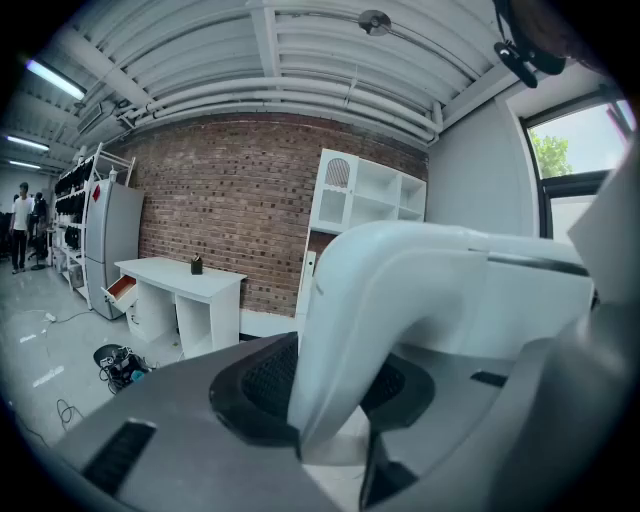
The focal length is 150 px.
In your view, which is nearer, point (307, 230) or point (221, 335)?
point (221, 335)

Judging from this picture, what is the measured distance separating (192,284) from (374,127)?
2374 mm

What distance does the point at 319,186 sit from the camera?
43.70 inches

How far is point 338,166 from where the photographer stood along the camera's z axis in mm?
1108

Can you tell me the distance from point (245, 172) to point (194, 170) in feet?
2.171

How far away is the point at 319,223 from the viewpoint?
113.7 cm

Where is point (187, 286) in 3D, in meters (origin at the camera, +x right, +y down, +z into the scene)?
(-0.934, 0.215, 0.856)

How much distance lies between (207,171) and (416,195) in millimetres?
2218

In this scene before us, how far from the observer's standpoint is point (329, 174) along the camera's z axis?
1109 millimetres

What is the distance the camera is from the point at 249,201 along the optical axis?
1382 mm

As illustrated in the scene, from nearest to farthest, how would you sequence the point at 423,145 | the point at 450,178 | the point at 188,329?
the point at 188,329 < the point at 450,178 < the point at 423,145

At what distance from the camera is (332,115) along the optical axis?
4.354 feet

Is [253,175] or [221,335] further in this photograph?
[253,175]

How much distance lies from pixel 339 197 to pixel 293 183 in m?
0.561

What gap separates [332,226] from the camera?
1147mm

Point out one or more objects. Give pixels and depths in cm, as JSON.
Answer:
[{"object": "curved white handle", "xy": [400, 291], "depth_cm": 5.3}]

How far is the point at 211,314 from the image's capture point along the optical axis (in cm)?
84.6

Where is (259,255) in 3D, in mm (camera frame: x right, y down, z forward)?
(-599, -6, 1441)
